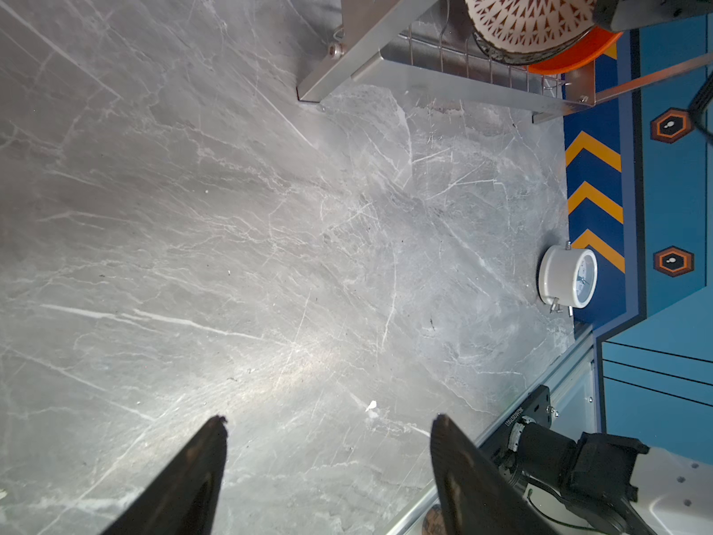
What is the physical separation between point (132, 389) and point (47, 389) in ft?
0.13

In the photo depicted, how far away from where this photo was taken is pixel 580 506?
36.4cm

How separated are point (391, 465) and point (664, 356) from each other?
0.56m

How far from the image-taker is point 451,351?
1.181 feet

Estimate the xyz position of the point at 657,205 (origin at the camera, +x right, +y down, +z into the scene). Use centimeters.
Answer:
(47.8, -9.4, 52.4)

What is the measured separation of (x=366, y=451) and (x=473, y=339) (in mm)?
187

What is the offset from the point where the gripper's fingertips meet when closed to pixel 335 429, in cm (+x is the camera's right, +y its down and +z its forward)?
(-1.1, 8.3, 16.7)

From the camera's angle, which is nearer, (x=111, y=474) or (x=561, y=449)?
(x=111, y=474)

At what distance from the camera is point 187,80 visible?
7.04 inches

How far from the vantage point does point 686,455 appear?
23.23 inches

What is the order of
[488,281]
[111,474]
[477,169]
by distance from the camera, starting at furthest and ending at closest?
[488,281]
[477,169]
[111,474]

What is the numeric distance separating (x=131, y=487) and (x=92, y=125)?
199 millimetres

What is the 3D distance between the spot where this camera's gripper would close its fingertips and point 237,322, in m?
0.13

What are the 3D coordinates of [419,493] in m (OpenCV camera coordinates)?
(0.067, 0.230, 0.337)

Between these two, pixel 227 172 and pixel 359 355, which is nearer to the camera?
pixel 227 172

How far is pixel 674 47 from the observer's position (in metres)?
0.47

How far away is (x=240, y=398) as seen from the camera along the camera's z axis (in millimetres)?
210

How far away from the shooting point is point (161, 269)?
0.575 feet

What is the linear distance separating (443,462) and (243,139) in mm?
205

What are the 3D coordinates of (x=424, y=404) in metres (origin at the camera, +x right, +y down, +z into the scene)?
(0.071, 0.139, 0.334)

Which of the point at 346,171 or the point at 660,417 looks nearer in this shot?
the point at 346,171

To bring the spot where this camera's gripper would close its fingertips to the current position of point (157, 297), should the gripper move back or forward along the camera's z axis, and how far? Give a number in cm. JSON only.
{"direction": "forward", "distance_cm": 7.9}

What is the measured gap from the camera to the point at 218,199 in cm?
19.4

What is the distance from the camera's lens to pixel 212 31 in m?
0.19

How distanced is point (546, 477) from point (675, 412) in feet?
1.23

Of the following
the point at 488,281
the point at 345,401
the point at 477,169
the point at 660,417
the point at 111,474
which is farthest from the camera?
the point at 660,417

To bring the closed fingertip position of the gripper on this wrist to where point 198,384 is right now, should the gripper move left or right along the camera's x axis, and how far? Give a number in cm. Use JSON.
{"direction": "left", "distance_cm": 9.7}
